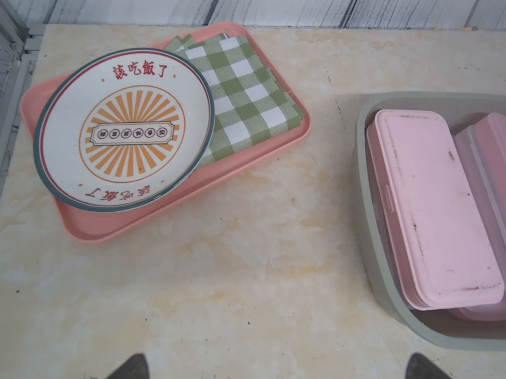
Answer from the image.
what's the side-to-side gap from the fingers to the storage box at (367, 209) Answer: Right by 9.2 centimeters
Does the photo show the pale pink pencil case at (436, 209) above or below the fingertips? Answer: Above
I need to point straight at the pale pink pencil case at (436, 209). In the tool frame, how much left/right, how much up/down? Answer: Right by 16.4 centimeters / down by 2.5 centimeters
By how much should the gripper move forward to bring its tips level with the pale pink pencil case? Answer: 16.5 centimeters
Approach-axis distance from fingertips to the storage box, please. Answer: 15.3 centimeters
